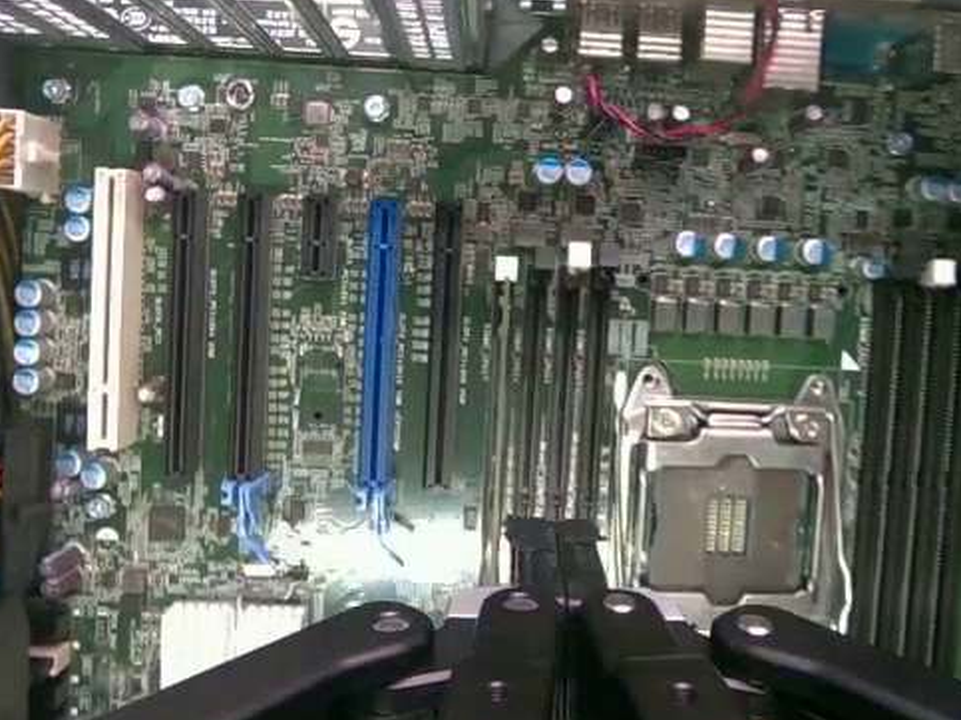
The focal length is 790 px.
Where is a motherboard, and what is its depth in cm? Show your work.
Location: (361, 317)
Endpoints: (16, 386), (882, 379)
Span in pixels = √((882 − 16)² + (386 − 379)²) = 866 px
Actual span ≈ 27.6 cm
Distance from the camera = focal length × actual span / span in pixels = 790 × 27.6 / 866 = 25.2 cm
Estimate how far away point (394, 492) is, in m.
0.255
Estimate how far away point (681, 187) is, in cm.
25.5
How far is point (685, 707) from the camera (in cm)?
8.0
